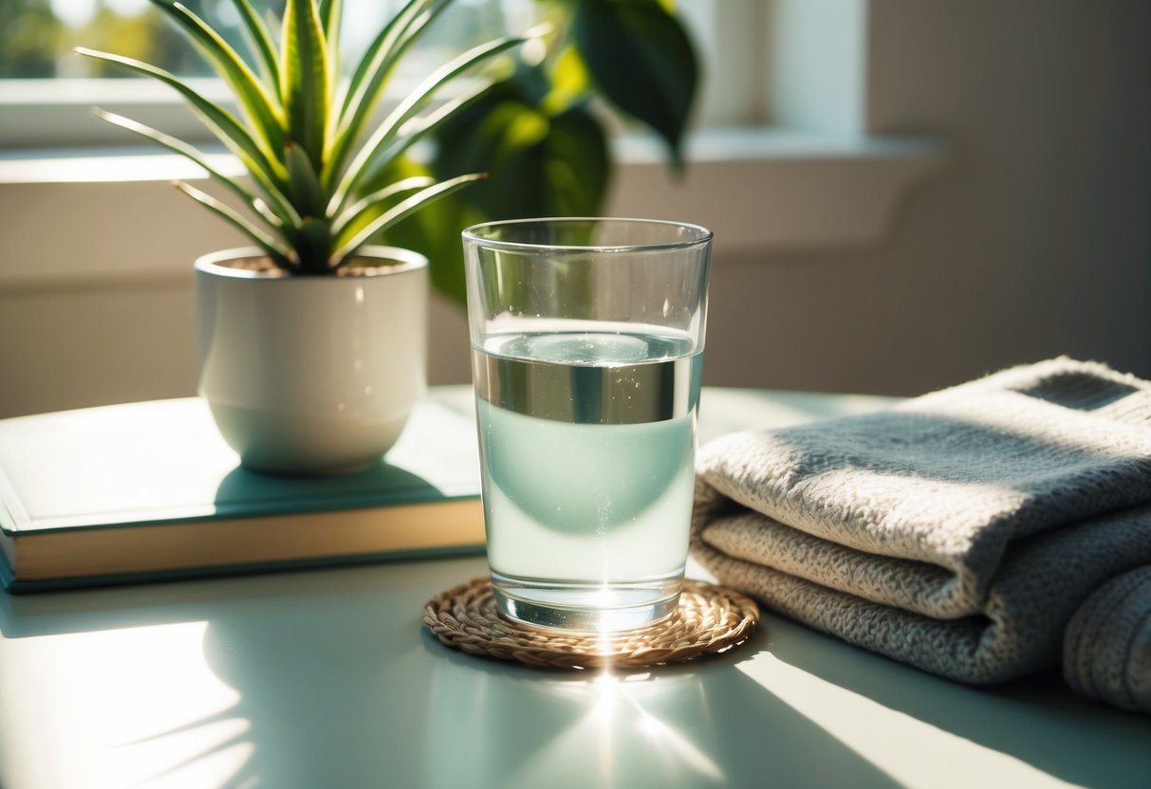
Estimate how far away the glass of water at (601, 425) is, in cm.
48.0
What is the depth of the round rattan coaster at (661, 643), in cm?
49.1
